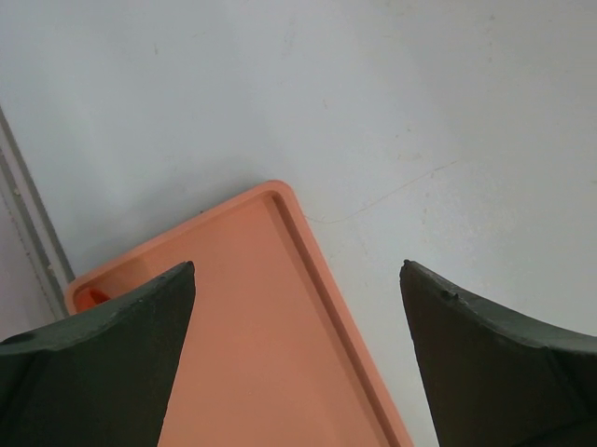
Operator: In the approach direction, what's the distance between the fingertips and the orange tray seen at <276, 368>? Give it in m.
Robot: 0.034
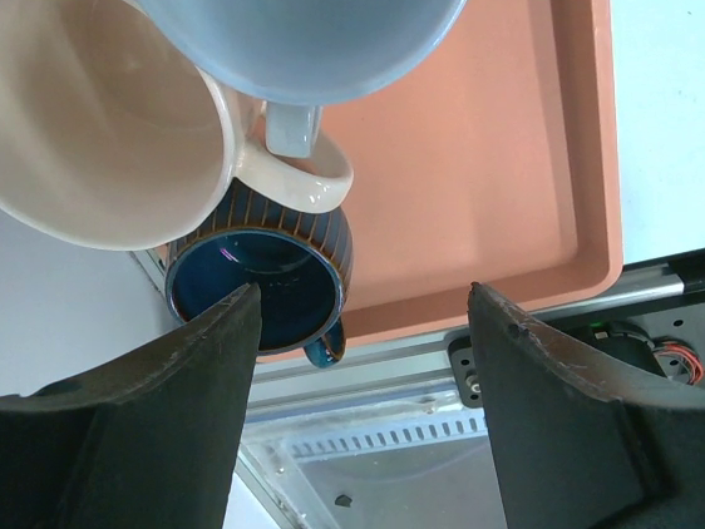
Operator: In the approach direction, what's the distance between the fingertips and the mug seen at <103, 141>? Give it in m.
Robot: 0.069
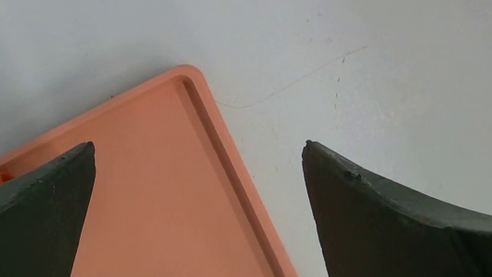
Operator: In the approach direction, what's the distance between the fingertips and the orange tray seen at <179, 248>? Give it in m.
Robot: 0.033
